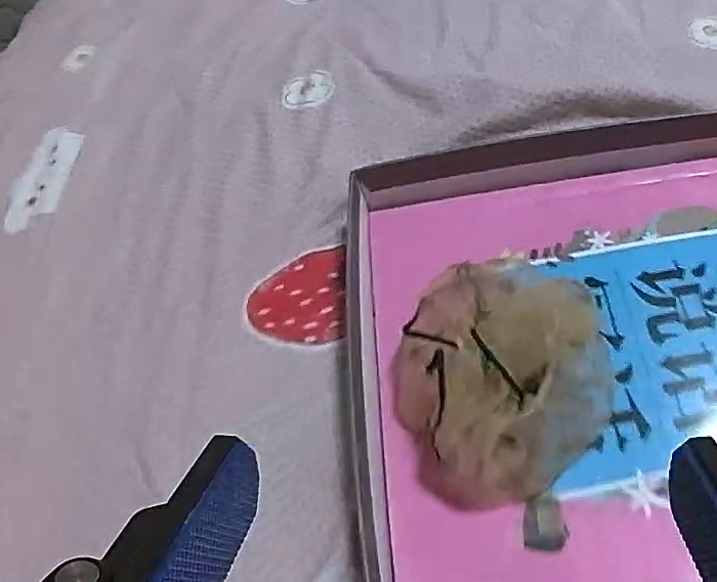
### In this picture, how far from the camera is the shallow grey-rimmed box @ (368, 394)?
0.268 m

